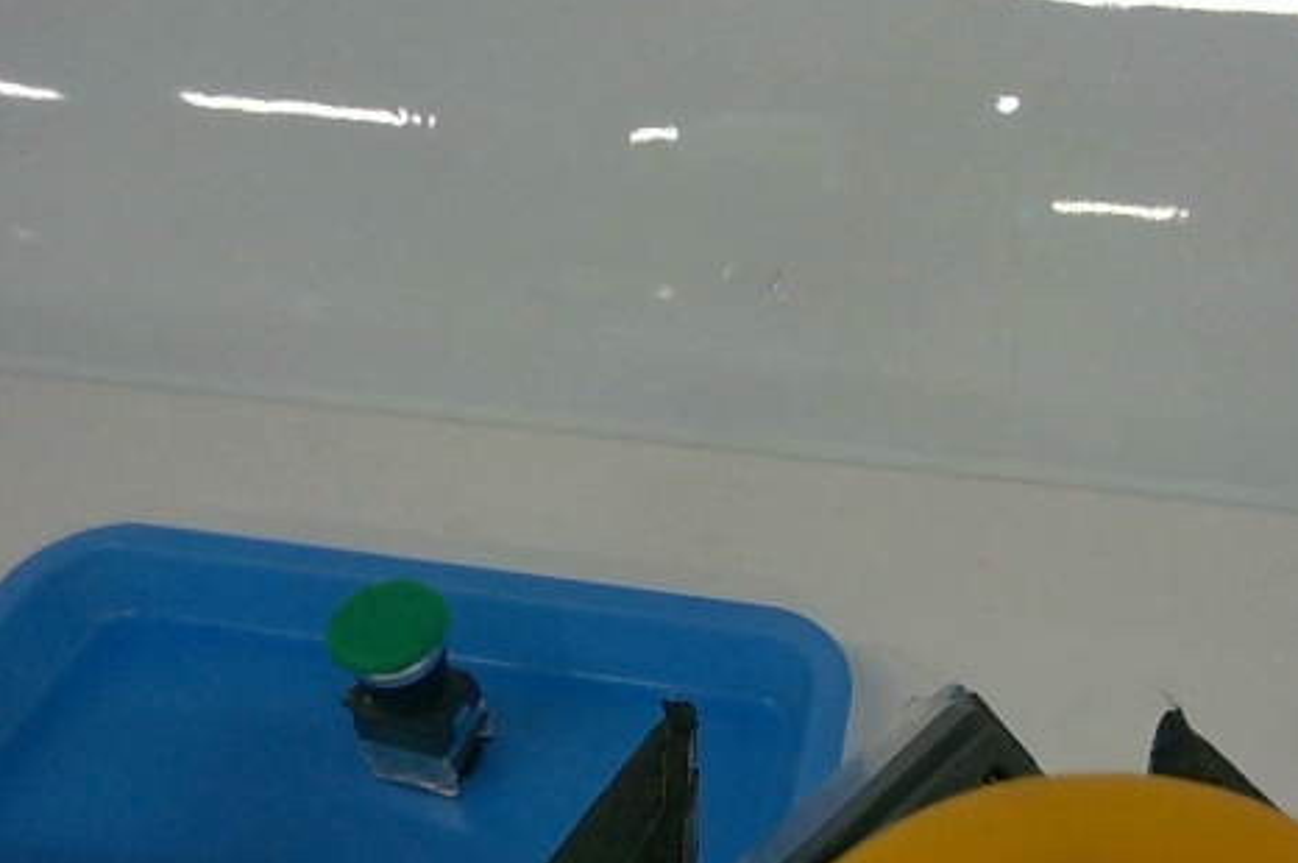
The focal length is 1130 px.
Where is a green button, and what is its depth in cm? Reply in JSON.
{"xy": [388, 624], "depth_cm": 35.5}
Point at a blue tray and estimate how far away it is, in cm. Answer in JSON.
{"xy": [140, 775], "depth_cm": 40.1}
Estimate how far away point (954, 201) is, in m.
0.51
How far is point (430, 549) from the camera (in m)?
0.49
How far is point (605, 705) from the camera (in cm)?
42.5
